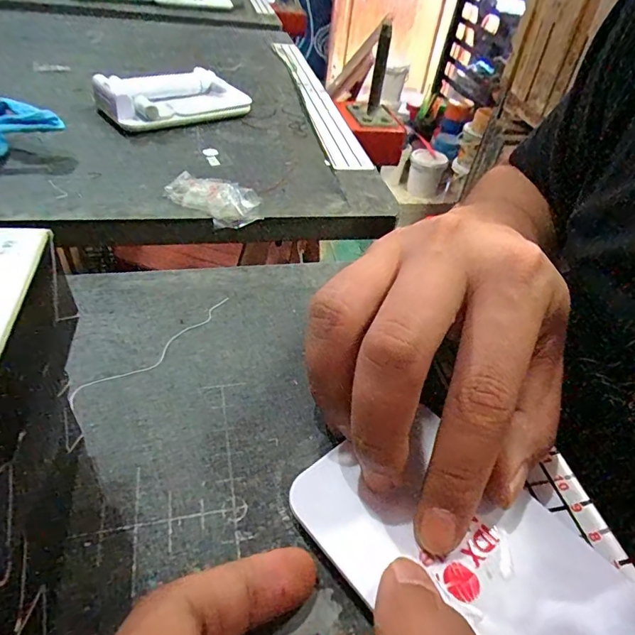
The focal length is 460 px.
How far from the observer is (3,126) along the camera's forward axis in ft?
0.906

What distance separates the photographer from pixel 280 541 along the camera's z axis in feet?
0.469

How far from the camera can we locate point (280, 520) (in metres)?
0.148

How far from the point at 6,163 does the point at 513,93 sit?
128.4cm

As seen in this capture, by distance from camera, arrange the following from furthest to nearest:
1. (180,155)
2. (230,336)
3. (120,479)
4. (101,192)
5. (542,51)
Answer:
(542,51) → (180,155) → (101,192) → (230,336) → (120,479)

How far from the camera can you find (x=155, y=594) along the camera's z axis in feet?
0.356

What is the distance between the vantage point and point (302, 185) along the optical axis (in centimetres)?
30.6

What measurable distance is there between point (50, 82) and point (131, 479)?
15.60 inches

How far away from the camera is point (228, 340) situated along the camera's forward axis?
20.1 cm

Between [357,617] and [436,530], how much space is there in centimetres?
3.3

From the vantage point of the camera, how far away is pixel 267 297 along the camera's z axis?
223 mm

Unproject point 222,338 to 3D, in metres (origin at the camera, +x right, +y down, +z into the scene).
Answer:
(-0.042, 0.009, 0.201)

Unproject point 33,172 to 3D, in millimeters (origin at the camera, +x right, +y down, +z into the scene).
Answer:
(-174, -89, 280)

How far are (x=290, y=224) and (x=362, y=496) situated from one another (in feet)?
0.569

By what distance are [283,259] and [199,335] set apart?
0.105 meters

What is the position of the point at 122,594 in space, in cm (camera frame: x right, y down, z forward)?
(-5.5, 7.8, 12.8)

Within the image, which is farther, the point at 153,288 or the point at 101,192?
the point at 101,192

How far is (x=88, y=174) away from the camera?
0.924 ft

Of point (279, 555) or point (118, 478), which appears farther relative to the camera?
point (118, 478)

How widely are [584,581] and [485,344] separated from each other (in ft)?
0.253

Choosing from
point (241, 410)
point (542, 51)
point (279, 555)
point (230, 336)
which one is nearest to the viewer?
point (279, 555)

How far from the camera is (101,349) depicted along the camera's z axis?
19.0cm

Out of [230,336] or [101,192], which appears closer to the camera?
[230,336]
